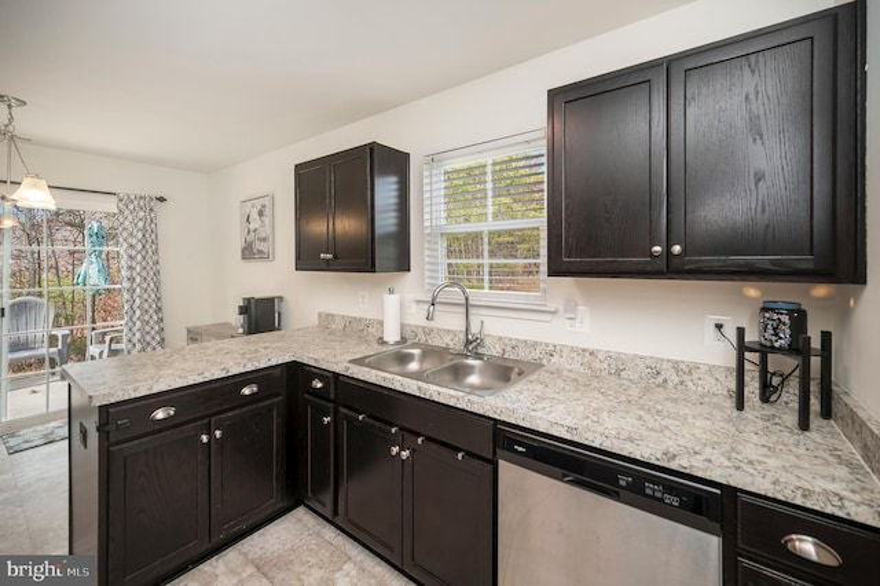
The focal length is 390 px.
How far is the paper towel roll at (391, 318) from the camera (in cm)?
241.6
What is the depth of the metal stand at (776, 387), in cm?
118.2
